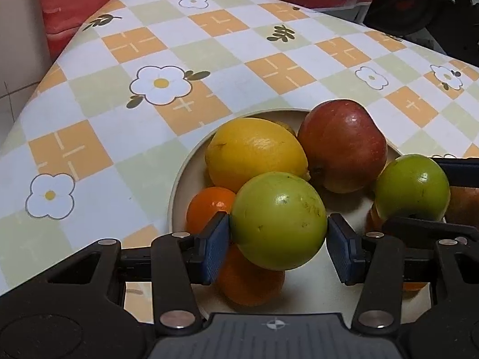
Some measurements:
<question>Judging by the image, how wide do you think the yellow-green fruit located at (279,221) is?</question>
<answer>4.1cm</answer>
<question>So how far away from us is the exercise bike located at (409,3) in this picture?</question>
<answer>128.4cm</answer>
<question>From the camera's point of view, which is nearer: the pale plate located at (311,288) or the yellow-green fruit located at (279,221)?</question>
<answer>the yellow-green fruit</answer>
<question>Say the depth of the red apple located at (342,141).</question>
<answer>21.4cm</answer>
